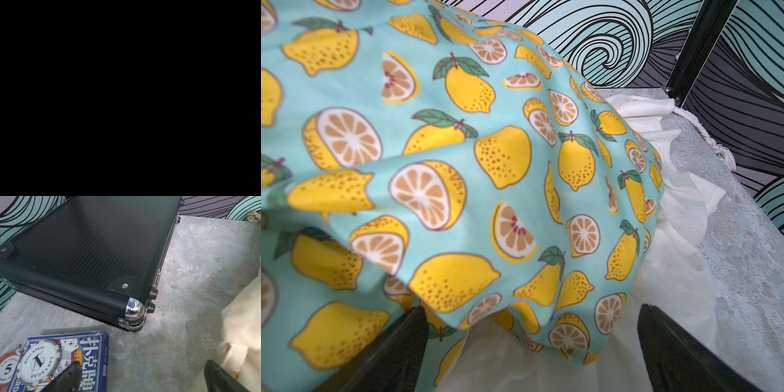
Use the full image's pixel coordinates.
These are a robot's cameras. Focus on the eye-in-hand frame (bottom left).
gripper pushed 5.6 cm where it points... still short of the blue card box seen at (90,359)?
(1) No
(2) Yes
1
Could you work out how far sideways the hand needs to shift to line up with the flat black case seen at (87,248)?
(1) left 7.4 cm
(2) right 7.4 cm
1
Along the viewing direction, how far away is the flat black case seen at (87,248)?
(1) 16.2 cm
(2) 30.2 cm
1
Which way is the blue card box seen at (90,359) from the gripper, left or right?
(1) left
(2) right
1
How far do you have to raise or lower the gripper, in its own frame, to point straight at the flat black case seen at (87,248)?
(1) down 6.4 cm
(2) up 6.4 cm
2
